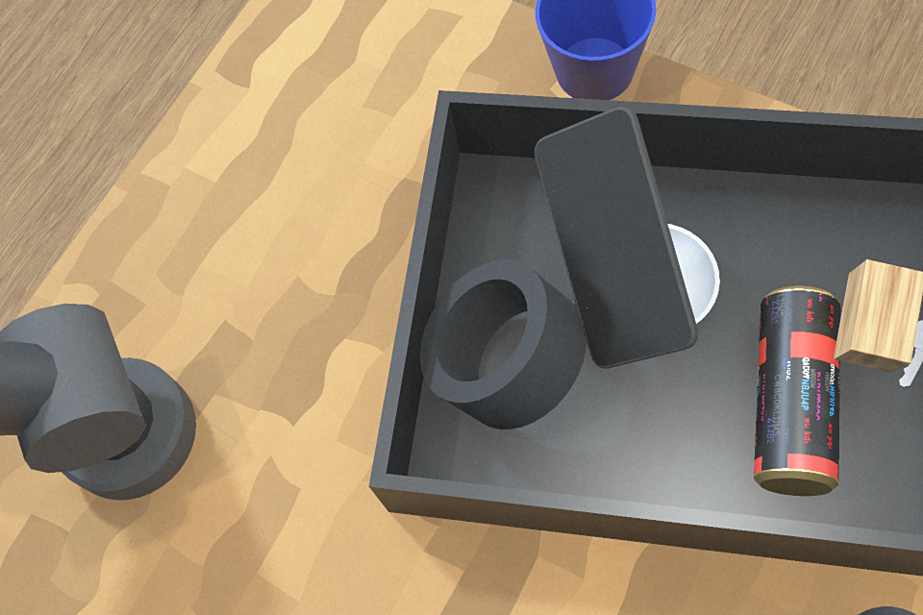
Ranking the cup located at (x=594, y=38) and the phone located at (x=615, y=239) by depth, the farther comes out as the cup.
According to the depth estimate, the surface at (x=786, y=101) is 189 cm from the camera.
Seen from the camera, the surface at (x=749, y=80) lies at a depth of 192 cm.
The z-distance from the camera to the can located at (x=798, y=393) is 70 cm.
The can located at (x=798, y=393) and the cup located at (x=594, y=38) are 35 cm apart.
